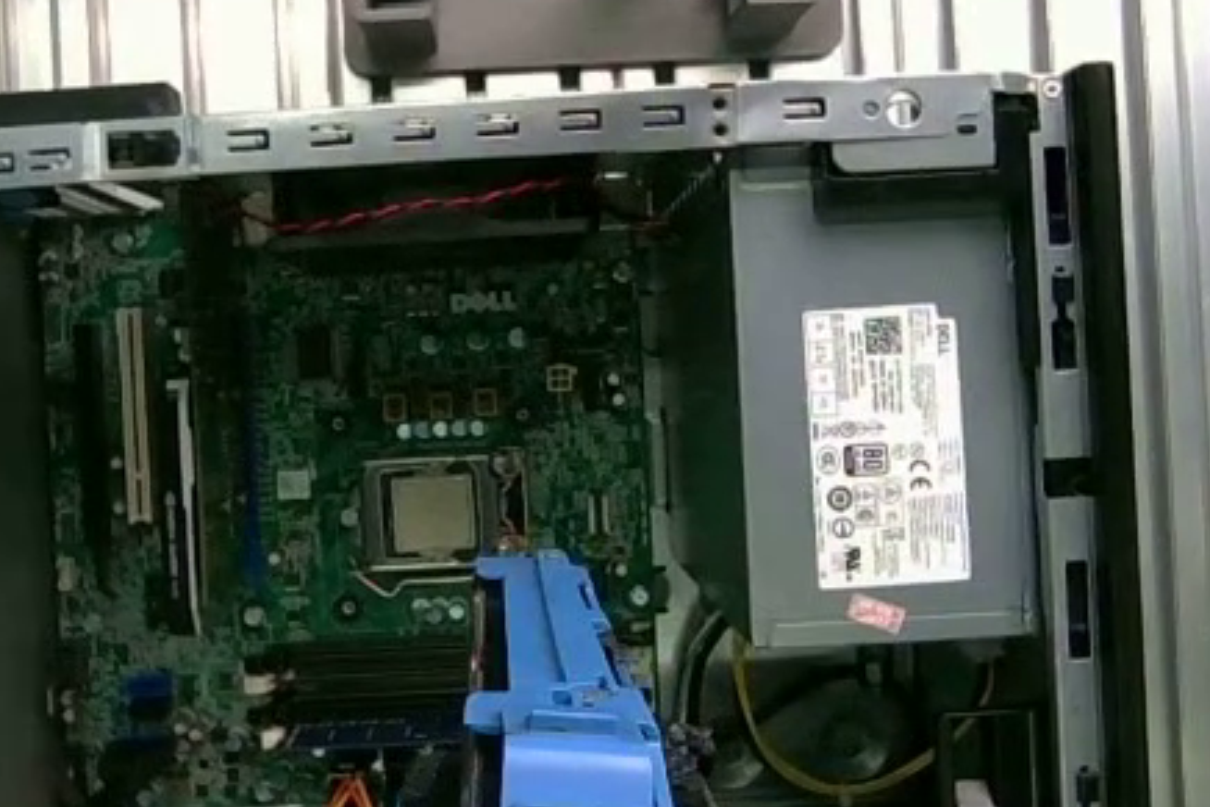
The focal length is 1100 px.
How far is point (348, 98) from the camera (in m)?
0.46
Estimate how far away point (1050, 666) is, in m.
0.30
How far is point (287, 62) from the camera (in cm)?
46.2
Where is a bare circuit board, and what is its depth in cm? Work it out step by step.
Pixel: (295, 489)
Edges: (53, 517), (646, 490)
Apparent span = √((646 − 53)² + (517 − 490)²) = 594 px
Actual span ≈ 24.1 cm
Distance from the camera = focal length × actual span ÷ apparent span = 1100 × 24.1 ÷ 594 = 44.6 cm
